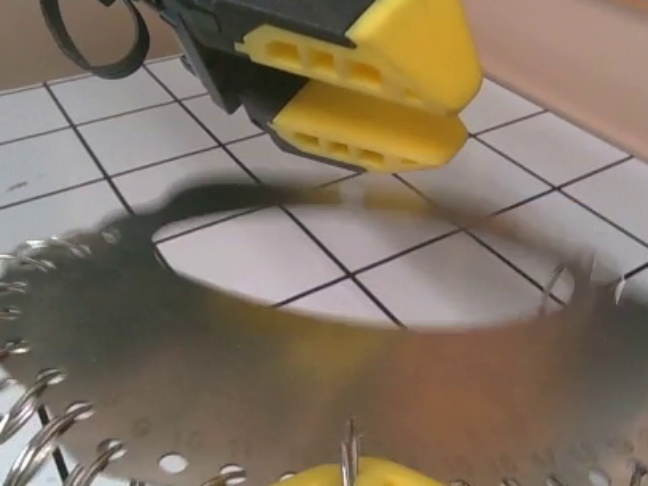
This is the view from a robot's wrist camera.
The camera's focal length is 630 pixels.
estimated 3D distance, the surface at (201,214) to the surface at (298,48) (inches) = 13
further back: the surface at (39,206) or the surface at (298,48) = surface at (39,206)
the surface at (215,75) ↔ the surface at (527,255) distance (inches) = 12
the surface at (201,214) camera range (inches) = 19
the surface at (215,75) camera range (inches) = 8
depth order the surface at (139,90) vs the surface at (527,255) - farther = surface at (139,90)
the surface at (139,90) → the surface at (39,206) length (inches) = 8
